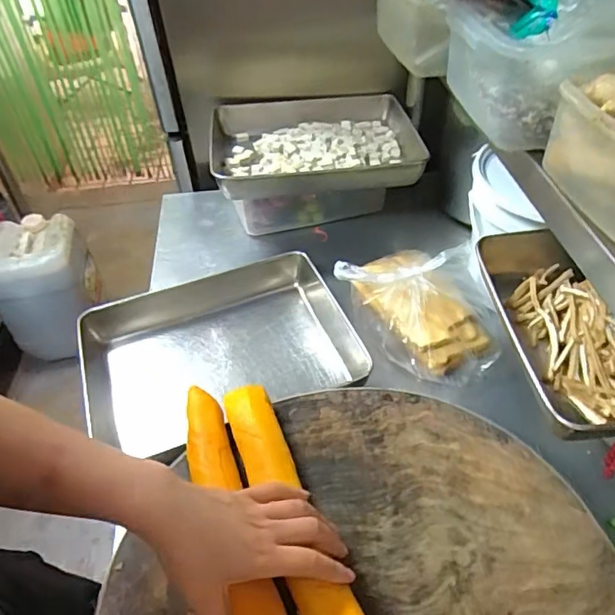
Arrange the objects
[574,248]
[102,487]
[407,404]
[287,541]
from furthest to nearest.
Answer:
[574,248]
[407,404]
[287,541]
[102,487]

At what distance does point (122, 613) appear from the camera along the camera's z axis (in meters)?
0.468

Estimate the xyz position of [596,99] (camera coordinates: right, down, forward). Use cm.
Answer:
(26.3, -18.9, 48.6)

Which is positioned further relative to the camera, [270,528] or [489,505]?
[489,505]

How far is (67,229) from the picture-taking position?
1.558 meters

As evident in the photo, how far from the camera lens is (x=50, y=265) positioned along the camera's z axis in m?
1.431

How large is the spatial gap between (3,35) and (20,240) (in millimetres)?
1308

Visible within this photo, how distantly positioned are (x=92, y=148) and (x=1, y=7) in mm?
634

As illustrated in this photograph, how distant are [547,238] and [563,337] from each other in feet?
0.442

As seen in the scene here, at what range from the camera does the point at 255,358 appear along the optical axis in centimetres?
76.1

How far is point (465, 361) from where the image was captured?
2.345 feet

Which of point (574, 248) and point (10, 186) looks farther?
point (10, 186)

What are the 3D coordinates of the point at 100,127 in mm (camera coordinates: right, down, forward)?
(-970, -847, 2520)

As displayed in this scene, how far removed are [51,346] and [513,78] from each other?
4.835ft

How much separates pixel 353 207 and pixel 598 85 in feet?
1.598

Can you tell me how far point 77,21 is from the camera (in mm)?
2405

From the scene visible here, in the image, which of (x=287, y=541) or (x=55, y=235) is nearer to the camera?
(x=287, y=541)

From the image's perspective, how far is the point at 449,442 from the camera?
570 mm

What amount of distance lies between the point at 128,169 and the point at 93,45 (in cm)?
58.1

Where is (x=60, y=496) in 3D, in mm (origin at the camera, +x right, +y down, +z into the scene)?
(-176, 135, 382)

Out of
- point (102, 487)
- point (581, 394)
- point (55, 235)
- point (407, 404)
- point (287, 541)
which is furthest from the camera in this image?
point (55, 235)

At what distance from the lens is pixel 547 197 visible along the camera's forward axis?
710 millimetres

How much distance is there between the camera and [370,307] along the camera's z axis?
754 millimetres
